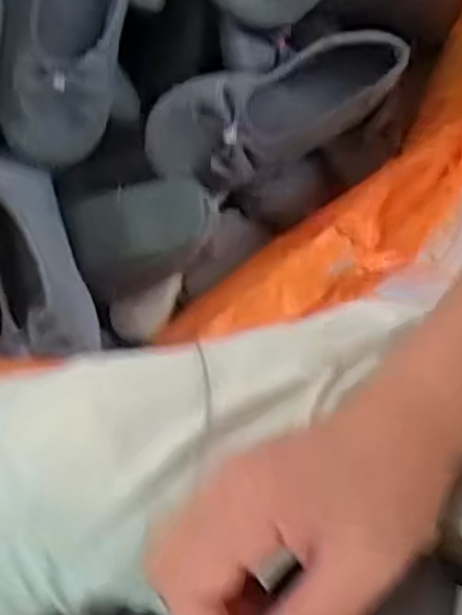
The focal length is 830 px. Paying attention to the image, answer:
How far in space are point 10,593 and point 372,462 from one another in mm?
210

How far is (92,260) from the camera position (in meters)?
0.715

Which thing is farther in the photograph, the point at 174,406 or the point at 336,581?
the point at 174,406

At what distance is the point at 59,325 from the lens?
2.150 ft

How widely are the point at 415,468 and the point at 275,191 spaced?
0.531 metres

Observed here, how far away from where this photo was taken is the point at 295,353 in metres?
0.431

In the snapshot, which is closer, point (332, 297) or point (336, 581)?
point (336, 581)

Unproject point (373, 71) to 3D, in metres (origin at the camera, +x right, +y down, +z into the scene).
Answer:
(0.121, -0.199, 0.752)

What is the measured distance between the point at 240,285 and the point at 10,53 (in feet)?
0.838

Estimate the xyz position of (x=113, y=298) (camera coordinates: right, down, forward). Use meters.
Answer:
(-0.106, -0.007, 0.746)

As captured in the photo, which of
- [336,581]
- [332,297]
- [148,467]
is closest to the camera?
[336,581]

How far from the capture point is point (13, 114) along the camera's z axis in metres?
0.688

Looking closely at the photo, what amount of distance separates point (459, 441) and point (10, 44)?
1.711 ft

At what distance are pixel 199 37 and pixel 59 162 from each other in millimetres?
197

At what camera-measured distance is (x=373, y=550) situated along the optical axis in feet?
0.916

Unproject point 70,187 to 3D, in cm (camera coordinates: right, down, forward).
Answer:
(-13.9, -10.2, 72.6)

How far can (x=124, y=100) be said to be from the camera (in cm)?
76.3

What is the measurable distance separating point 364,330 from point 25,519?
19.0 cm

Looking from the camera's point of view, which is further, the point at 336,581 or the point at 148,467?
the point at 148,467

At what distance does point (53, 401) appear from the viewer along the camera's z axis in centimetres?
39.7

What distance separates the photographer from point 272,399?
15.91 inches

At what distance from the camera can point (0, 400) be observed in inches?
15.66

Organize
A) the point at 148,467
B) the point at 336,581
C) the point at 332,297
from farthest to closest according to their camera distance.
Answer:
the point at 332,297, the point at 148,467, the point at 336,581
